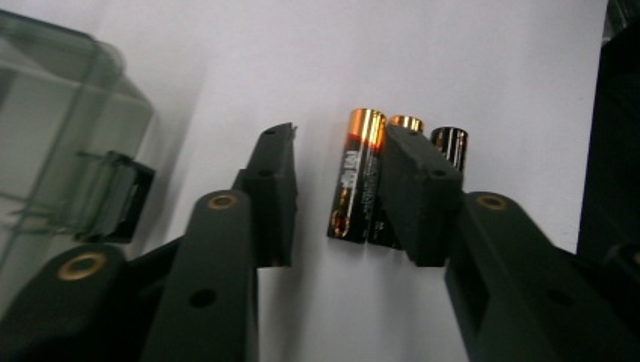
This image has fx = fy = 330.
Taking pixel [127, 95] as the reference, how far behind it is pixel [195, 118] in depth? Reply in plain English.
Answer:
Pixel [195, 118] is farther by 24 millimetres.
Taking pixel [186, 251] as the reference, how far behind it is pixel [116, 44] in depth? Reply in plain English.
Answer:
Pixel [116, 44] is farther by 66 millimetres.
Taking pixel [218, 89] as the reference, how far behind it is pixel [639, 233] in depth? Reply in plain English.
Answer:
Pixel [639, 233] is farther by 33 millimetres.
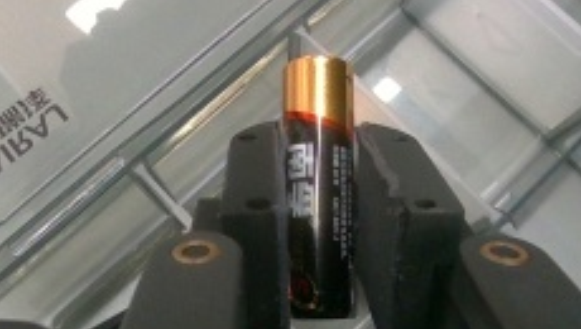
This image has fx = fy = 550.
Taking pixel [304, 26] as the reference, how far behind it is pixel [34, 8] in depth? Reply in plain English.
Answer:
Pixel [34, 8] is farther by 39 millimetres.
Taking pixel [425, 261] as the reference, how far behind it is pixel [402, 77] in depth? Reply in plain English.
Answer:
Pixel [402, 77] is farther by 90 millimetres.
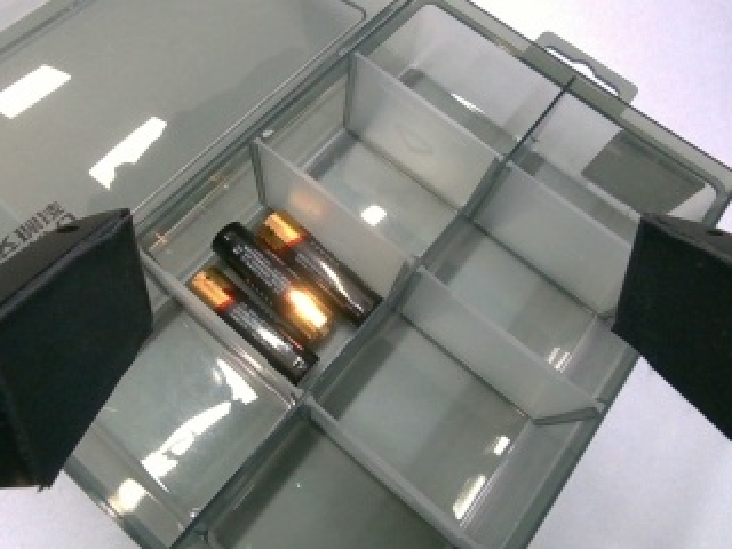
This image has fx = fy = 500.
Taking pixel [492, 492] as the reference, how far behind it is pixel [415, 193] in depth? Reply in plain English.
Answer:
Pixel [415, 193] is farther by 38 millimetres.
Taking pixel [92, 257] as the reference, how far behind it is pixel [669, 122] in depth? Reply in plain English.
Answer:
Pixel [669, 122] is farther by 156 millimetres.
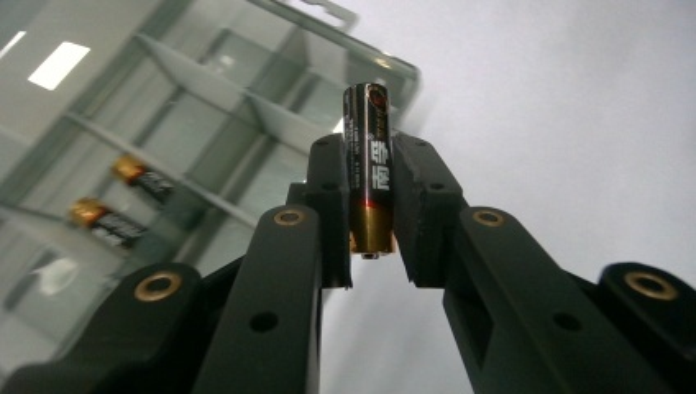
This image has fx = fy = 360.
Taking pixel [45, 163] as the reference, how far behind it is pixel [657, 38] in depth? Reply in plain English.
Answer:
Pixel [657, 38] is farther by 61 millimetres.
Taking pixel [467, 289] as the reference, how far behind it is pixel [86, 89] in depth? Reply in plain English.
Answer:
Pixel [86, 89] is farther by 85 millimetres.
